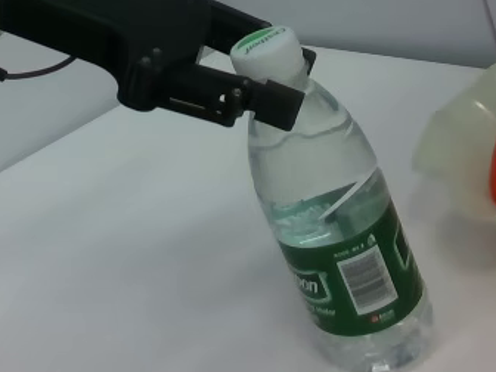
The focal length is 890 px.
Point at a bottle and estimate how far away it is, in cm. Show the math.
Pixel: (321, 188)
Opposite edges: (258, 31), (393, 368)
Size in the image = √((393 − 258)² + (368 − 31)²) = 363 px
Physical size ≈ 18.0 cm
Depth = focal length × physical size ÷ size in the image = 890 × 18.0 ÷ 363 = 44.1 cm
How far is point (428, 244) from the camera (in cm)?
52.8
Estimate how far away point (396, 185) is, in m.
0.60
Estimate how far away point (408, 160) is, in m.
0.63
